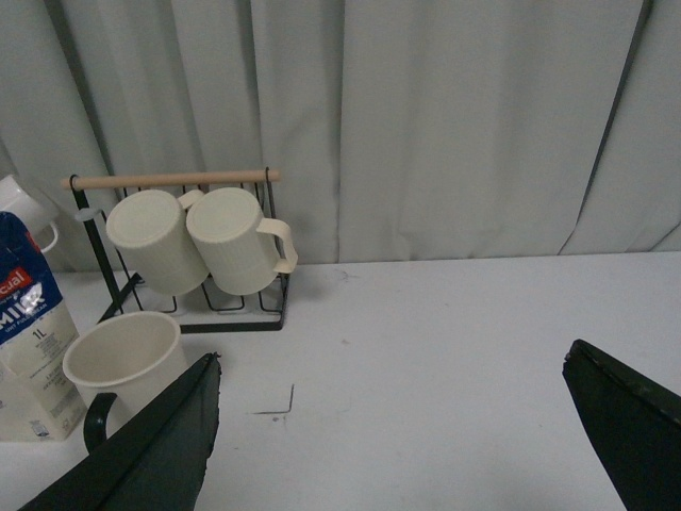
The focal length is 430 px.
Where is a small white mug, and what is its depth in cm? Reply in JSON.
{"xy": [131, 356], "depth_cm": 40.7}
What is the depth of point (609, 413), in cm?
8.5
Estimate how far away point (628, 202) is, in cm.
57.0
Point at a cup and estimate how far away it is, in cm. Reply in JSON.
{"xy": [232, 234], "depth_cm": 40.5}
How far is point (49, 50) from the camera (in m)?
0.452
